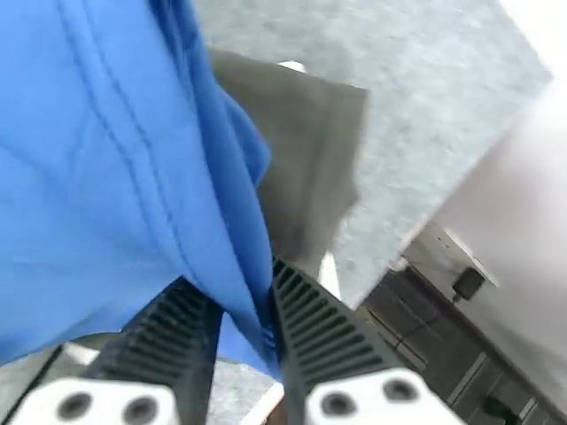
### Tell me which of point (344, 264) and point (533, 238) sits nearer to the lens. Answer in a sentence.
That's point (344, 264).

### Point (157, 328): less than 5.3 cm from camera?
No.

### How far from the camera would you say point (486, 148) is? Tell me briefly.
Approximately 28.3 cm.

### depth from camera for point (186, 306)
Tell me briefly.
Looks like 10.4 cm.

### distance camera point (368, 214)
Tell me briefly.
Depth: 26.5 cm.

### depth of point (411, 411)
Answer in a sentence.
Its depth is about 7.1 cm.

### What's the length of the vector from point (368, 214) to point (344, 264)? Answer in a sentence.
They're about 3.7 cm apart.

